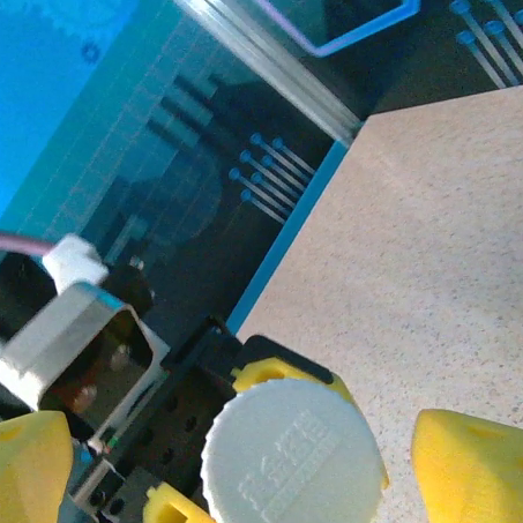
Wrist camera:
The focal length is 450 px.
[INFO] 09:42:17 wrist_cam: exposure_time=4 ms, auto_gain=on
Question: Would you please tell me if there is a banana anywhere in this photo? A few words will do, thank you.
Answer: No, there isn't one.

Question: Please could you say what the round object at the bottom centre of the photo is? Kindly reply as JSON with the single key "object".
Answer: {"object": "white cap with ridged edges"}

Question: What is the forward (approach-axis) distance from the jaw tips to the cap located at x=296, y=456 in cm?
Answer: 0.5

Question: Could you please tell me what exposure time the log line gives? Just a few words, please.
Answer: 4 ms

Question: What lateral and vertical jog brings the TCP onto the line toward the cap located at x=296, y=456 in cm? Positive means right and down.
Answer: +1.3, +1.3

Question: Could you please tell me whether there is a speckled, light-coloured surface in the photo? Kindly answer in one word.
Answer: Yes

